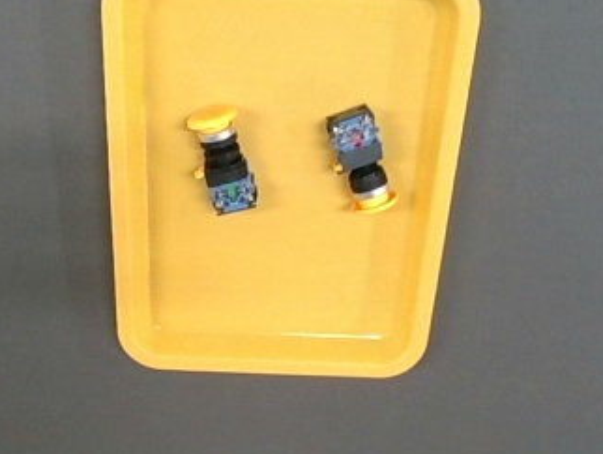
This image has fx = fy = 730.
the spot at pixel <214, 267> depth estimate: 61.8 cm
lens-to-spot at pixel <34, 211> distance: 59.2 cm
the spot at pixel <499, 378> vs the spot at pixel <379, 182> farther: The spot at pixel <499, 378>
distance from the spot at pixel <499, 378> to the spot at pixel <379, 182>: 23.6 cm
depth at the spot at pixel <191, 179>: 58.8 cm
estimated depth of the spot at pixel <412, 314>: 62.3 cm
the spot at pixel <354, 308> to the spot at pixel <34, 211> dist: 28.7 cm
